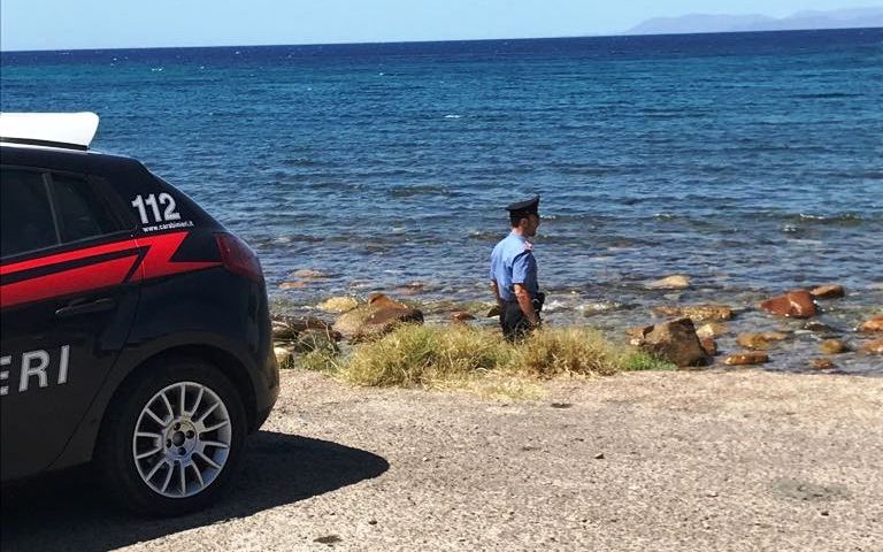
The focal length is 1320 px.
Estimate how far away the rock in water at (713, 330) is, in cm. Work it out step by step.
Opposite edges: (696, 330), (729, 329)
Real size ≈ 35.1 cm
Apparent size = sqrt((729 - 696)^2 + (330 - 329)^2) = 33 px
Depth = focal length * real size / apparent size = 1320 * 35.1 / 33 = 1404.0 cm
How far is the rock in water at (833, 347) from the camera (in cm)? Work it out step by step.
Opposite edges: (819, 347), (850, 347)
Real size ≈ 30.3 cm
Apparent size = 850 - 819 = 31 px
Depth = focal length * real size / apparent size = 1320 * 30.3 / 31 = 1290.2 cm
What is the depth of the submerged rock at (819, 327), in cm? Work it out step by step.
Opposite edges: (801, 326), (841, 331)
Real size ≈ 42.8 cm
Apparent size = sqrt((841 - 801)^2 + (331 - 326)^2) = 40 px
Depth = focal length * real size / apparent size = 1320 * 42.8 / 40 = 1412.4 cm
